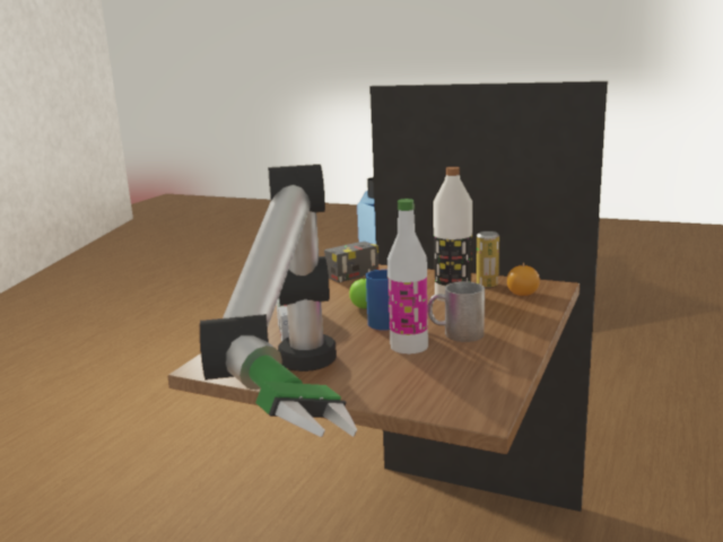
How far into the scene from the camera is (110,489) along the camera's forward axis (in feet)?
8.059

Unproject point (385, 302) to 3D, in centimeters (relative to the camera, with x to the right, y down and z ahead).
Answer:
(5.2, 6.6, 149.4)

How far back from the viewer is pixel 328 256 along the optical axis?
6.058ft

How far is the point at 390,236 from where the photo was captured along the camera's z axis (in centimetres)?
222.1

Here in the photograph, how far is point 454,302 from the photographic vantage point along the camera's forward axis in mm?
1417

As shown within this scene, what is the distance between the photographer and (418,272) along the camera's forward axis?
1347 millimetres

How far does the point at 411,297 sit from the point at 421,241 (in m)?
0.840

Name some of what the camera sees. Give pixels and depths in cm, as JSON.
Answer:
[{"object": "can", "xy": [487, 259], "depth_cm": 171.4}, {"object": "bottle", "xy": [452, 233], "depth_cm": 160.4}, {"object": "mug", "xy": [461, 311], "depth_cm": 141.6}, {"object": "box", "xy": [351, 261], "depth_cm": 183.8}]

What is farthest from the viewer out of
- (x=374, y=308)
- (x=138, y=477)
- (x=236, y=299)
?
(x=138, y=477)

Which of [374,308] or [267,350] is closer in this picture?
[267,350]

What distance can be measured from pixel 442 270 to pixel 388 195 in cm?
59.7

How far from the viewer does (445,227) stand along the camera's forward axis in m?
1.605

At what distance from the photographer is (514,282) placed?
1.650m

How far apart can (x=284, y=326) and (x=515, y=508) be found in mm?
1242

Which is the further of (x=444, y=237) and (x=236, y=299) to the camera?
(x=444, y=237)

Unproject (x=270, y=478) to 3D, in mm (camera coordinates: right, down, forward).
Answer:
(-321, 731, 2480)

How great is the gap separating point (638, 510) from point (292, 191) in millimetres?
1682

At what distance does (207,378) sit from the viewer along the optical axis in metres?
0.989
